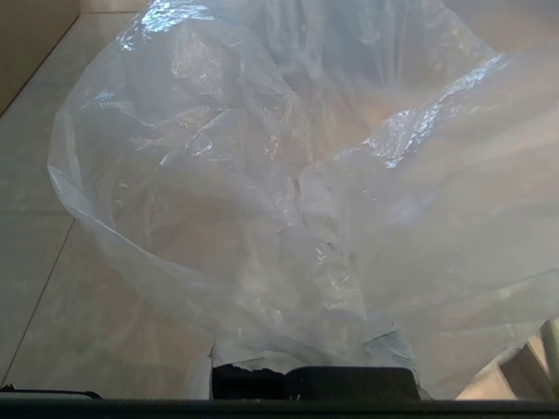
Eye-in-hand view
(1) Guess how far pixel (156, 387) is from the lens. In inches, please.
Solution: ~25 inches.
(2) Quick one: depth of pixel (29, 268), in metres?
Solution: ~0.80 metres.
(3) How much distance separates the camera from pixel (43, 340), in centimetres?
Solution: ~69 centimetres.
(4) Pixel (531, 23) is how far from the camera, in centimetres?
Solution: ~109 centimetres.
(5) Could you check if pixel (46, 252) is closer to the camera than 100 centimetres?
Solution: Yes.
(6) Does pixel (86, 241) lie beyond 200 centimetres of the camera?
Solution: No.
